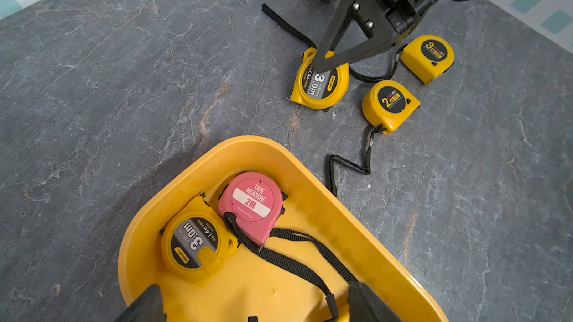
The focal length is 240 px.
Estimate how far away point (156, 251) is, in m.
0.210
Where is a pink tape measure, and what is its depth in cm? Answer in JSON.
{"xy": [253, 196], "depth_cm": 23.3}
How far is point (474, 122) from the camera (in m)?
0.315
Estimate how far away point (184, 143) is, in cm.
27.7
